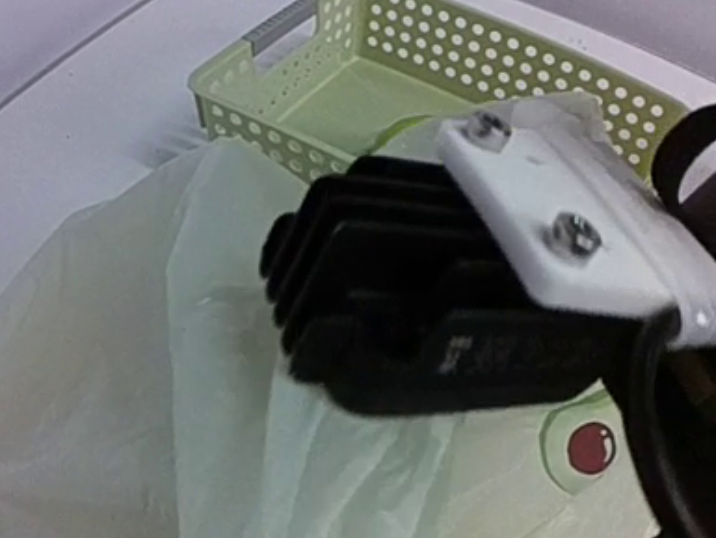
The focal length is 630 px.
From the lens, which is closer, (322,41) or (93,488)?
(93,488)

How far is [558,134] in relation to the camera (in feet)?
0.357

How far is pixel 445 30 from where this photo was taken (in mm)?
480

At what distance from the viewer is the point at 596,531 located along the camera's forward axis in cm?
29.8

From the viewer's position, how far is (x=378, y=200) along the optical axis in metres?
0.081

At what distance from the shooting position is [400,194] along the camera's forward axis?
0.277 feet

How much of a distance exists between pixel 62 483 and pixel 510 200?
29.1 centimetres

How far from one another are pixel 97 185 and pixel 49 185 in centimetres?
4.0

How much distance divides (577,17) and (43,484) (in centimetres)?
68.4

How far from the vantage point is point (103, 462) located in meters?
0.294

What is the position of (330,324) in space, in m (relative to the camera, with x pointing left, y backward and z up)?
(0.003, -0.078, -0.007)

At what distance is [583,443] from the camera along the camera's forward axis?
1.046ft

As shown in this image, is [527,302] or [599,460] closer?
[527,302]

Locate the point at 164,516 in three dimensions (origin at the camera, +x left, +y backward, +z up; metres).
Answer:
(0.092, -0.278, -0.119)

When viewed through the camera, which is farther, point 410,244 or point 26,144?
point 26,144

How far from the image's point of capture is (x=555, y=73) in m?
0.450

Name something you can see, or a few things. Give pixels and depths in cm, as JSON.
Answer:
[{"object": "pale green perforated basket", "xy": [346, 36], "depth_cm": 51.1}]
